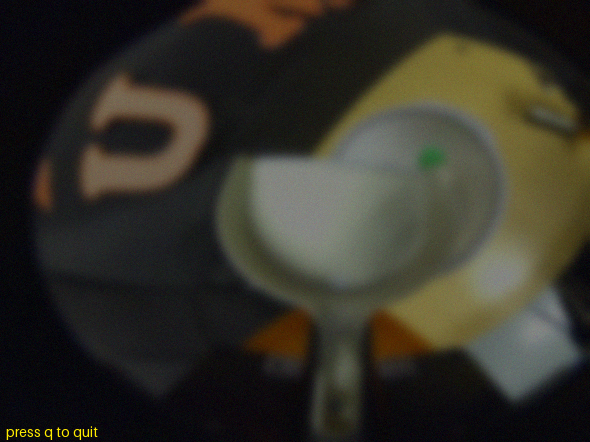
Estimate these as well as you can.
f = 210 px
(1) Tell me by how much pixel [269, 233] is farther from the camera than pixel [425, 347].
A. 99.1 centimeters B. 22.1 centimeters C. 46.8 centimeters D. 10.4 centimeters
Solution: D. 10.4 centimeters
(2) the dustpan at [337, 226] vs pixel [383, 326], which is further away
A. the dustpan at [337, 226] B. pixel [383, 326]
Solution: A. the dustpan at [337, 226]
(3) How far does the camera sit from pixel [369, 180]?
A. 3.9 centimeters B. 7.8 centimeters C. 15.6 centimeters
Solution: C. 15.6 centimeters
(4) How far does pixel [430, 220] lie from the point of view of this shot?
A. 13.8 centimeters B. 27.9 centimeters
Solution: A. 13.8 centimeters
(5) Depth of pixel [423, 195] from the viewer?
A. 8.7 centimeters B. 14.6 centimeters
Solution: B. 14.6 centimeters
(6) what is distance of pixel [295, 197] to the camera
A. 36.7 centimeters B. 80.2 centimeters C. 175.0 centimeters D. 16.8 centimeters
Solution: D. 16.8 centimeters
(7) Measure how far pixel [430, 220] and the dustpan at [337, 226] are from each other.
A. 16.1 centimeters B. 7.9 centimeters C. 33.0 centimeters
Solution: B. 7.9 centimeters
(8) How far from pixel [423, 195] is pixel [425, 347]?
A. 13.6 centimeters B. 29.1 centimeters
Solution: A. 13.6 centimeters
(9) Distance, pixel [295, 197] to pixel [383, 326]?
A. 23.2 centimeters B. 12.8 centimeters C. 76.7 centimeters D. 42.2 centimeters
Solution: B. 12.8 centimeters
